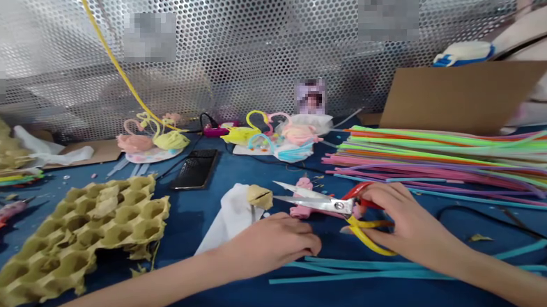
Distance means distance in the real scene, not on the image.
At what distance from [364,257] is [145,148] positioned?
0.579 metres

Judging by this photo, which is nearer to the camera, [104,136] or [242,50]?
[242,50]

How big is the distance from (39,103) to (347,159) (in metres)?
0.797

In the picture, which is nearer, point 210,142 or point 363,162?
point 363,162

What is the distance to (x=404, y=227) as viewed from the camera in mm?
238

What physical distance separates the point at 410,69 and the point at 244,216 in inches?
18.23

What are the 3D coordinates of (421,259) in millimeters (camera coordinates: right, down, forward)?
(153, 146, 228)

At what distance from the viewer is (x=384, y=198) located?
26.2 cm

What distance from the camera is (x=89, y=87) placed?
56.6cm

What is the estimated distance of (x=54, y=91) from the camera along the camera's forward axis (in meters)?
0.546

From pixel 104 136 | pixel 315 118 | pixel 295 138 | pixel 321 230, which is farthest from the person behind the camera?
pixel 104 136

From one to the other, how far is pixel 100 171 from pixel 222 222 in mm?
431

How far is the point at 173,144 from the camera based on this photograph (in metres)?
0.555

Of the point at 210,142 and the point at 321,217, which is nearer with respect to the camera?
the point at 321,217

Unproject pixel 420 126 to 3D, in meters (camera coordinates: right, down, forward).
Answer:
(0.312, -0.075, 0.496)

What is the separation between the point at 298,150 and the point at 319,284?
0.291 m

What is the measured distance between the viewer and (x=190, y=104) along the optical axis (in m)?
0.615

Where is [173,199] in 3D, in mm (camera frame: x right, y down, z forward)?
(-202, 123, 422)

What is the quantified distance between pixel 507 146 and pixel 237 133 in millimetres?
505

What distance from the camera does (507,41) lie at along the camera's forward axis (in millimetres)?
430

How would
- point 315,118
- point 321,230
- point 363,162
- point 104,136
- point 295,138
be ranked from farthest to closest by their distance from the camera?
point 104,136 → point 315,118 → point 295,138 → point 363,162 → point 321,230

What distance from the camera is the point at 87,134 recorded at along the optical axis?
2.226 ft

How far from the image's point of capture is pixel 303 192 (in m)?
0.236
